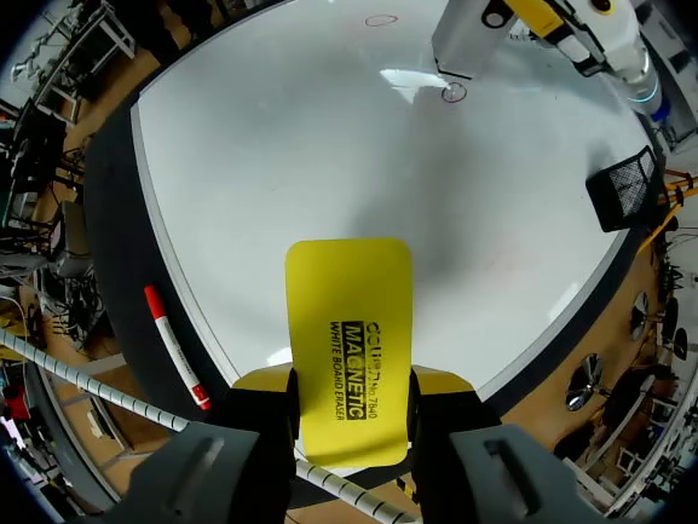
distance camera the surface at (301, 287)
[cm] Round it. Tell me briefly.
The surface at (301, 287) sits 9 cm from the camera.
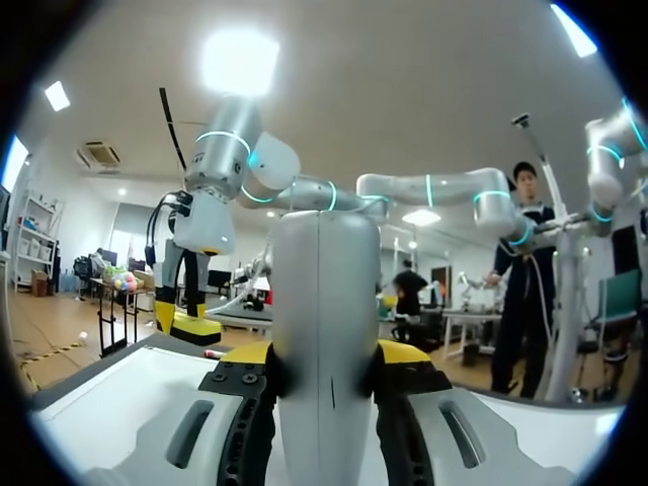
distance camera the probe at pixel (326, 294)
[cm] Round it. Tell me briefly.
The probe at pixel (326, 294) sits 8 cm from the camera.
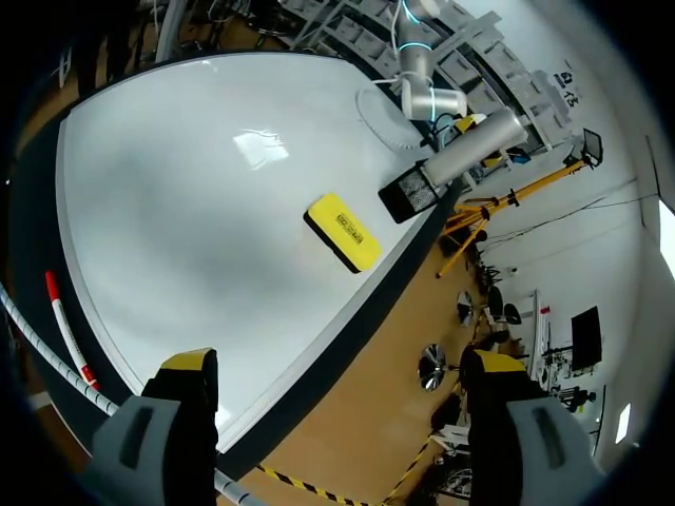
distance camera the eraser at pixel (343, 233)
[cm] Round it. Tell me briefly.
The eraser at pixel (343, 233) sits 28 cm from the camera.
